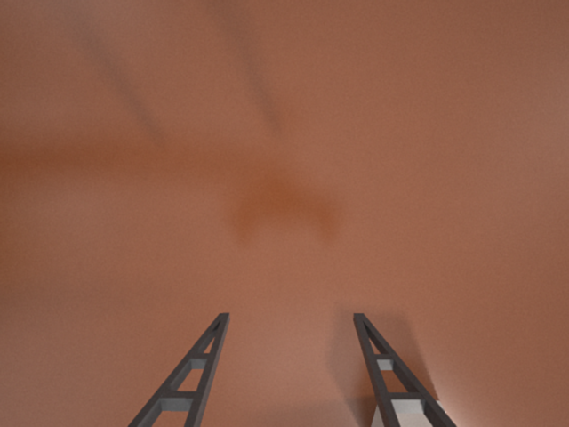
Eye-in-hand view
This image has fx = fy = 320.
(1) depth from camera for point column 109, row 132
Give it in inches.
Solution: ~6.8 inches
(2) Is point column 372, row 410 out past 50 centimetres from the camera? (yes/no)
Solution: No
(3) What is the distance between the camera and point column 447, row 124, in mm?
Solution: ~172 millimetres
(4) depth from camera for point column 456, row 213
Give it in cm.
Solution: ~18.6 centimetres
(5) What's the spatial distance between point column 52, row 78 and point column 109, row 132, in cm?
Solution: ~3.7 centimetres
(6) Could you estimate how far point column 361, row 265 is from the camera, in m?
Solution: ~0.194 metres
